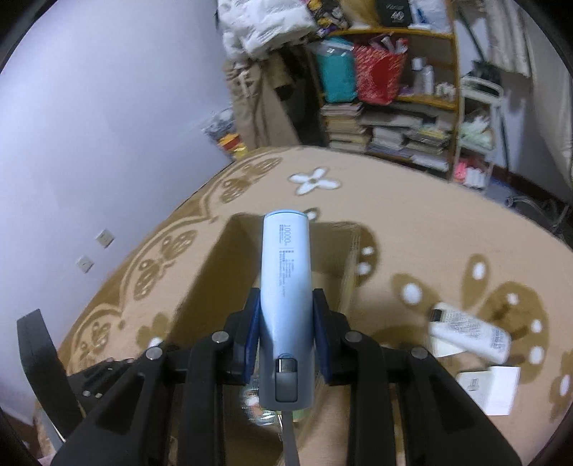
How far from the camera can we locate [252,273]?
300mm

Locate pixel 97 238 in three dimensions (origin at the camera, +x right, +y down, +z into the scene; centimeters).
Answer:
(-103.7, 0.3, 89.8)

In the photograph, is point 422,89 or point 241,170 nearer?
point 241,170

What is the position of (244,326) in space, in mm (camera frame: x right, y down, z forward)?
(-17, 36, 85)

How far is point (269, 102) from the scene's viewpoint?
98.7 cm

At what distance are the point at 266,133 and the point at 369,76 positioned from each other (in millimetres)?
651

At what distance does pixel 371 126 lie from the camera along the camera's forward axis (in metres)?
0.932

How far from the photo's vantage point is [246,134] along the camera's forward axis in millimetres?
1108

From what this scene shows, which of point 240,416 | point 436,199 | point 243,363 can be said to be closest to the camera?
point 243,363

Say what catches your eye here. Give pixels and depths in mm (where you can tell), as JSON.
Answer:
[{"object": "white tube", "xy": [468, 332]}, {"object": "light-blue power bank", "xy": [284, 287], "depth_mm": 106}]

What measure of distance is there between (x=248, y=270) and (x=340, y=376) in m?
0.236

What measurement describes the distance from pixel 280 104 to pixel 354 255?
1073 mm

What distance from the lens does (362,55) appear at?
59.8cm

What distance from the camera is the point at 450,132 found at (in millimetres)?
712

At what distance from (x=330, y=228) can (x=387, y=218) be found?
0.173 meters

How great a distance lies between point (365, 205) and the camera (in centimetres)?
35.7

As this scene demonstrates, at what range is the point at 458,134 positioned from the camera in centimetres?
63.9

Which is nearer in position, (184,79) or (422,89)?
(422,89)
